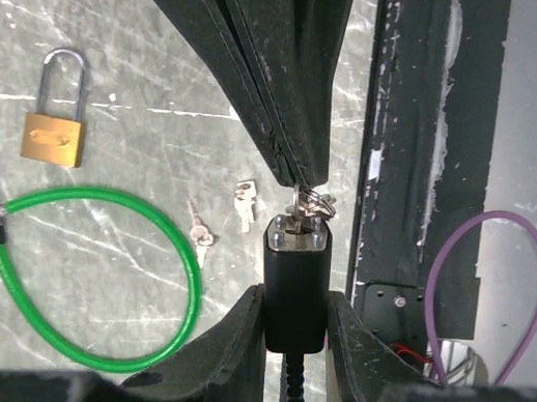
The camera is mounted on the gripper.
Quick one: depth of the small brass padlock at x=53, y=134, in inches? about 17.3 in
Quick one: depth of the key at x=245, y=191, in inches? about 17.8 in
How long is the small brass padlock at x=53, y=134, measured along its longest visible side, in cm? about 11.6 cm
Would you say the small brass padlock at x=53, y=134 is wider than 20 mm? yes
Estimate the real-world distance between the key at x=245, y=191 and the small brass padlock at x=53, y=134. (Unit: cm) about 19.8 cm
